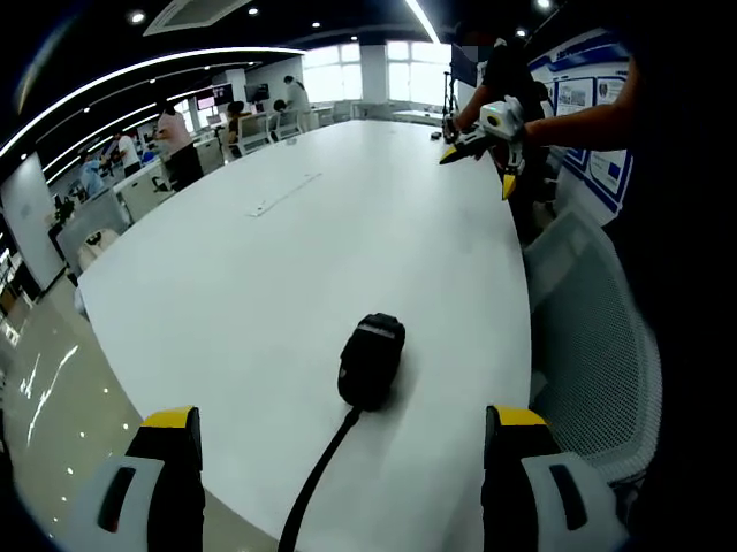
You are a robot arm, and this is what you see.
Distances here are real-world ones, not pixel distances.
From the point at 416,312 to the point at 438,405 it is 130 millimetres.
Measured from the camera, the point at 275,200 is 589 millimetres away.
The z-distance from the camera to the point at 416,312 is 323 millimetres.
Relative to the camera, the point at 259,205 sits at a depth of 580 millimetres.
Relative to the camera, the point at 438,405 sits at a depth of 234 millimetres.
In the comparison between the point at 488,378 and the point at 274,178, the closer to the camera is the point at 488,378.
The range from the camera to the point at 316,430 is 221 millimetres.
